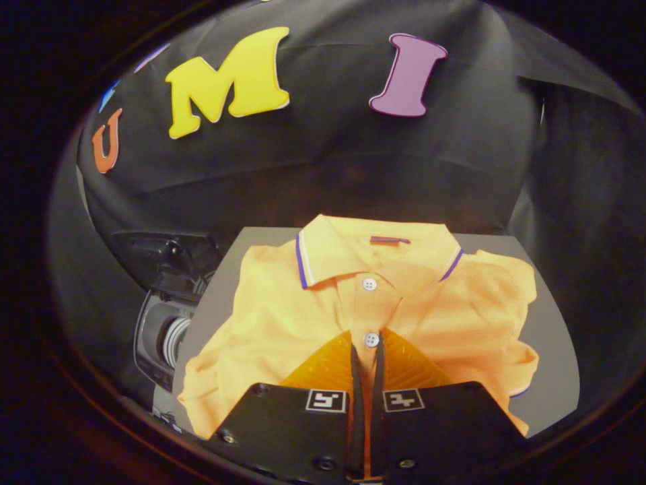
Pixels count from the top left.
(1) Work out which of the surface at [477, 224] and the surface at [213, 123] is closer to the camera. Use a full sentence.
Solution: Weighing the surface at [477, 224] against the surface at [213, 123] for camera distance, the nearer is the surface at [213, 123].
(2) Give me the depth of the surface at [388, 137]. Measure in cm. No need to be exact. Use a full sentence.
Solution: The distance from the camera to the surface at [388, 137] comes out to 44 cm.
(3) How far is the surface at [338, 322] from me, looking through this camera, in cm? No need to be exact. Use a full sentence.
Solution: The range from the camera to the surface at [338, 322] is 13 cm.
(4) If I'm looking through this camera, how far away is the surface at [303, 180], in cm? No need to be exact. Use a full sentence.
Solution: The surface at [303, 180] is at a depth of 56 cm.
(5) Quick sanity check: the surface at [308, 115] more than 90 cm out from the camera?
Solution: nope
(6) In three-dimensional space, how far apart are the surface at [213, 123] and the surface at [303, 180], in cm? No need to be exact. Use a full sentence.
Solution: The surface at [213, 123] and the surface at [303, 180] are 33 cm apart.
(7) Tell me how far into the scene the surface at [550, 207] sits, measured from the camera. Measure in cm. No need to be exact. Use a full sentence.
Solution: In camera coordinates, the surface at [550, 207] has a depth of 28 cm.
